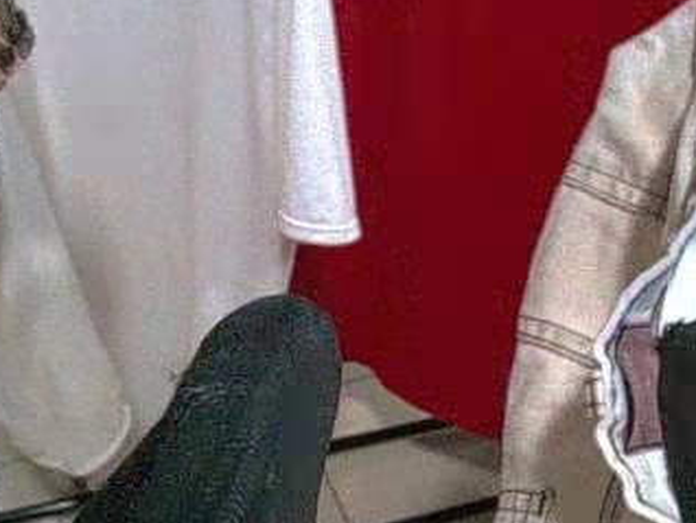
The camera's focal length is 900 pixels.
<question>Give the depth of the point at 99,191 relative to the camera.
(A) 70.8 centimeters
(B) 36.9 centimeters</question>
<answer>(A) 70.8 centimeters</answer>
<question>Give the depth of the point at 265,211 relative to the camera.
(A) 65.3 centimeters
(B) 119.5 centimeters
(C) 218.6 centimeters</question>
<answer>(A) 65.3 centimeters</answer>
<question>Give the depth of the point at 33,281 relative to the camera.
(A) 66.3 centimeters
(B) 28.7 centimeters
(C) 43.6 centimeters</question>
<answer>(A) 66.3 centimeters</answer>
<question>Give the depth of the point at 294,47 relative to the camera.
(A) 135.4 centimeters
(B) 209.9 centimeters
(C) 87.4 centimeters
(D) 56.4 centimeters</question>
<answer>(D) 56.4 centimeters</answer>
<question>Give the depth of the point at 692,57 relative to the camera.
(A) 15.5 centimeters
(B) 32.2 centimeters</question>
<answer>(B) 32.2 centimeters</answer>
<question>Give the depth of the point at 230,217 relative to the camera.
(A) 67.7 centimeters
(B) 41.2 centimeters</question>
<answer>(A) 67.7 centimeters</answer>
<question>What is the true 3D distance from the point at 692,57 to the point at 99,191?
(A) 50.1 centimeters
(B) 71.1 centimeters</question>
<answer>(A) 50.1 centimeters</answer>
